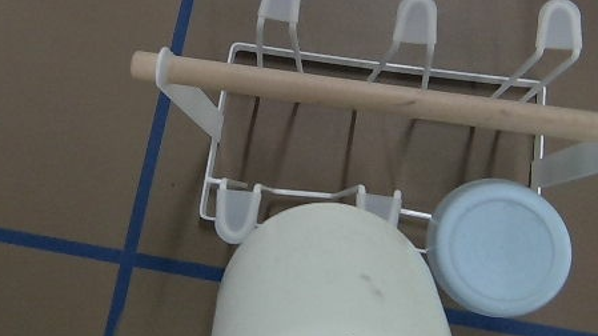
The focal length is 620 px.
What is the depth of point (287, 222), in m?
0.171
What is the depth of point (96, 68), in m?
0.476
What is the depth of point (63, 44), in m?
0.483
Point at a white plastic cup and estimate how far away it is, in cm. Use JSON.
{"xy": [330, 335], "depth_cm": 12.6}
